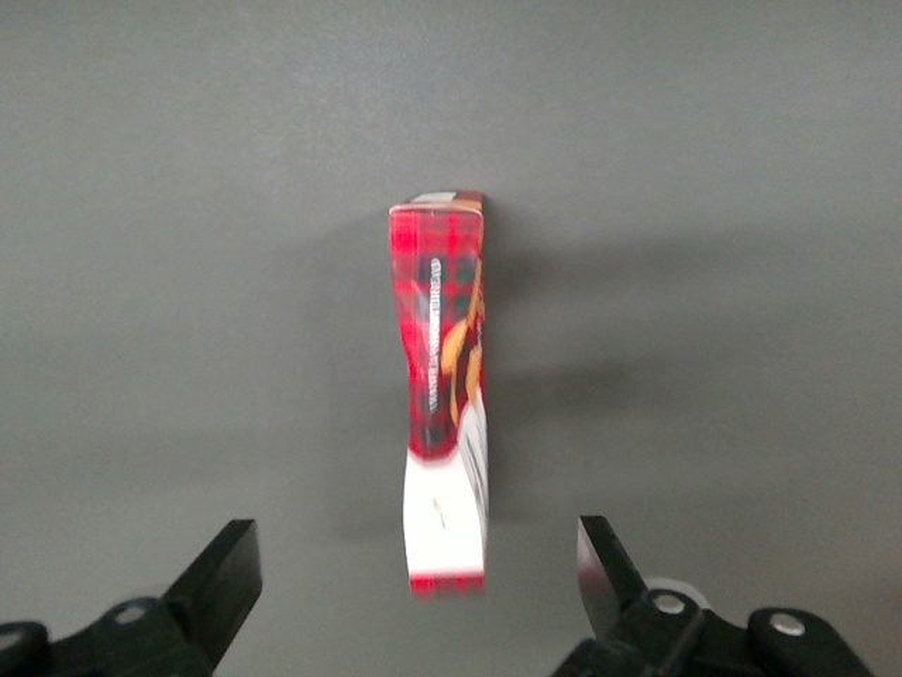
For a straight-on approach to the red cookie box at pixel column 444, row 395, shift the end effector 8 mm to the right and 13 mm up.
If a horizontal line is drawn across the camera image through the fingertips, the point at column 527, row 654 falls below it.
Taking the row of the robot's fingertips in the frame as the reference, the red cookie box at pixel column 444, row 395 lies above it.
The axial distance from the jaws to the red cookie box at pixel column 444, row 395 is 96 mm.
